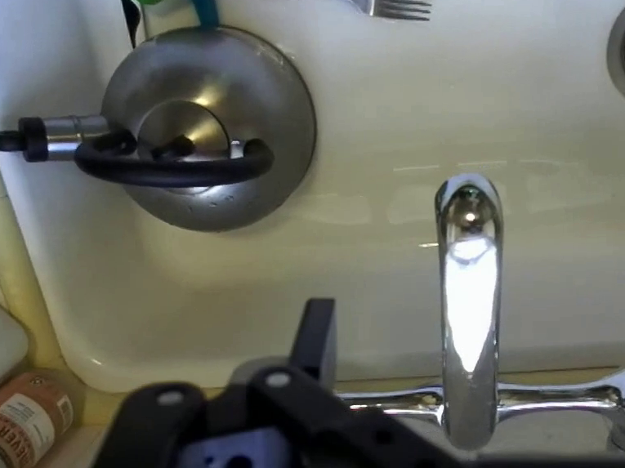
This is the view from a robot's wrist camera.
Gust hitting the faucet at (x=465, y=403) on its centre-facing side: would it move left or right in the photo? right
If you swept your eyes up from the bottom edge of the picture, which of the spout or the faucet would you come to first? the faucet
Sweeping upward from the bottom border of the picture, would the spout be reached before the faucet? no
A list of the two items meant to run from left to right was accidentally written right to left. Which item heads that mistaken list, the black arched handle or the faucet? the faucet
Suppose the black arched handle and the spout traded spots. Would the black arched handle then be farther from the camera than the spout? no
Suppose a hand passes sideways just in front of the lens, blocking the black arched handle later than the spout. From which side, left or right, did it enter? right
